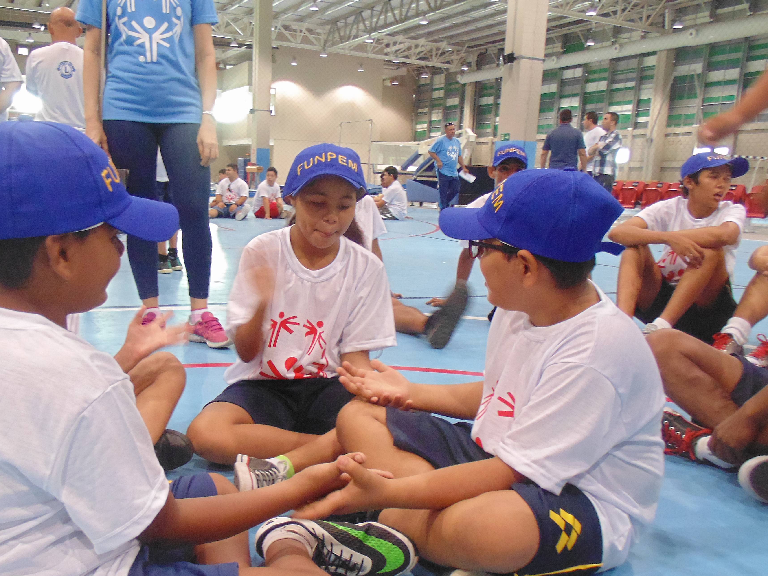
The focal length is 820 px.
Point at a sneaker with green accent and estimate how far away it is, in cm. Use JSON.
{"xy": [345, 546], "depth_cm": 128.8}
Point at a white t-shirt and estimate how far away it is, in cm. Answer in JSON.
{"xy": [23, 492], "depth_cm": 90.2}
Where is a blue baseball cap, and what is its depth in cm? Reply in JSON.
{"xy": [49, 187], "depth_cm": 90.1}
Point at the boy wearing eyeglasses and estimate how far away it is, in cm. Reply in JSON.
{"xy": [524, 411], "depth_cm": 124.0}
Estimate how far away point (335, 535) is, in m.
1.283
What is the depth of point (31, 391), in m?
0.874
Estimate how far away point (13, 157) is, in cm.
89.0
